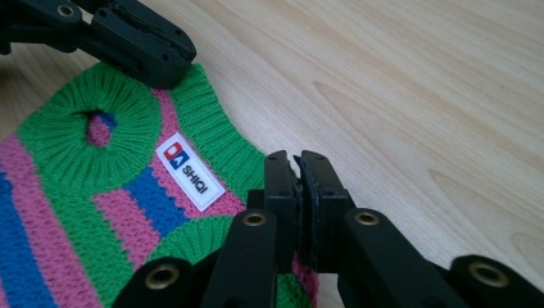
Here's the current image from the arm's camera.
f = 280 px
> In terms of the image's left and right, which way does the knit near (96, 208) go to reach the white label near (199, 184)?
right
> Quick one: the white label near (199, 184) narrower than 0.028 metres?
yes
